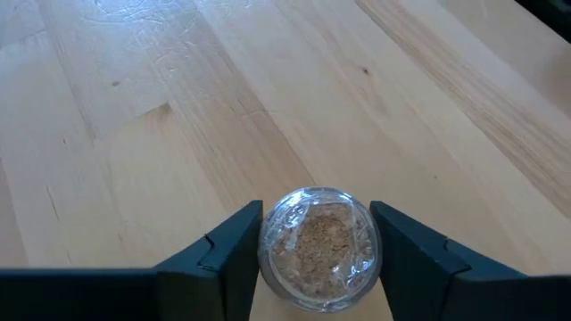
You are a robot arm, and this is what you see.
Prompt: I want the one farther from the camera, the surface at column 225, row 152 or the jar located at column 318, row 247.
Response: surface at column 225, row 152

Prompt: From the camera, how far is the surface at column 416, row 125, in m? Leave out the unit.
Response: 0.16

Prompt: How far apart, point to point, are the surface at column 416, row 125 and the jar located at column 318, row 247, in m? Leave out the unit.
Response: 0.11

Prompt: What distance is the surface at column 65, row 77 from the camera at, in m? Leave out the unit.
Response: 0.18

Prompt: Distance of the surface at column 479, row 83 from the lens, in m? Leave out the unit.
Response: 0.17

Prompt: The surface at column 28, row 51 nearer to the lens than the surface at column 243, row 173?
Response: No.

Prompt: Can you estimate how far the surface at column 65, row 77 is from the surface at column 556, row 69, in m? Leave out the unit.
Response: 0.30

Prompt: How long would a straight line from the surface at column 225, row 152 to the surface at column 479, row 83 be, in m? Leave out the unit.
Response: 0.16

